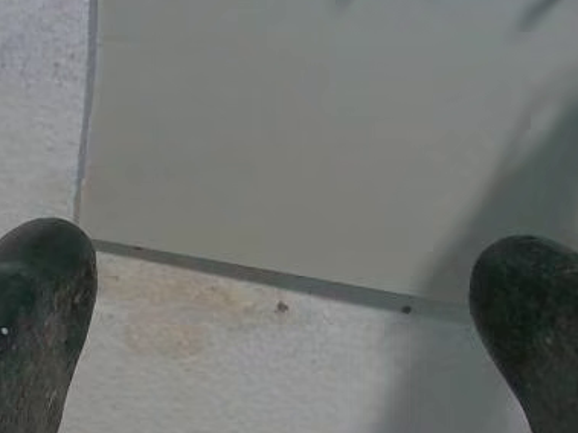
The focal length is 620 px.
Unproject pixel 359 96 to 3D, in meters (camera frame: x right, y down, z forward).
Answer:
(0.026, -0.044, 0.230)

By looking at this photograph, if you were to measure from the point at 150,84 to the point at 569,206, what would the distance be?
166mm

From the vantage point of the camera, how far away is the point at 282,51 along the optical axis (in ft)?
0.735

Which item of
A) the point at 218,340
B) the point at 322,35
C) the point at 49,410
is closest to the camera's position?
the point at 49,410

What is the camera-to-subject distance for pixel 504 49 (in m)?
0.223

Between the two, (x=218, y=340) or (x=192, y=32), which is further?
(x=218, y=340)

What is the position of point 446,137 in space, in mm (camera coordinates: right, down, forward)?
(58, -29, 236)

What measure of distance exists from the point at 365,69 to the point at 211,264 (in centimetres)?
10.1

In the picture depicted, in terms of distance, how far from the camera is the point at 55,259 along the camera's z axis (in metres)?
0.083

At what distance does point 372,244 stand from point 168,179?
8.6 centimetres

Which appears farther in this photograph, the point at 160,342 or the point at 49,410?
the point at 160,342

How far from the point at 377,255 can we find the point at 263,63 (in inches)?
3.54

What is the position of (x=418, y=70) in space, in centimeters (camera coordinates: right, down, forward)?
(4.6, -5.2, 22.6)

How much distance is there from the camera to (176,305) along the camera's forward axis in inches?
10.60

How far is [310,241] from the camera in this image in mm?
255

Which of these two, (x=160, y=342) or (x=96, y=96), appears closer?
(x=96, y=96)

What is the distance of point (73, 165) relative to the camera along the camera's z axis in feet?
0.799

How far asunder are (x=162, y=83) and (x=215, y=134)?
2.8 cm

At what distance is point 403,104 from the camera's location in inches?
9.10

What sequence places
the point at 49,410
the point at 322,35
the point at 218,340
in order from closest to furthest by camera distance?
the point at 49,410
the point at 322,35
the point at 218,340

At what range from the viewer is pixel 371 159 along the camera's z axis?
240 millimetres

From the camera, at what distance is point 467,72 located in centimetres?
22.6
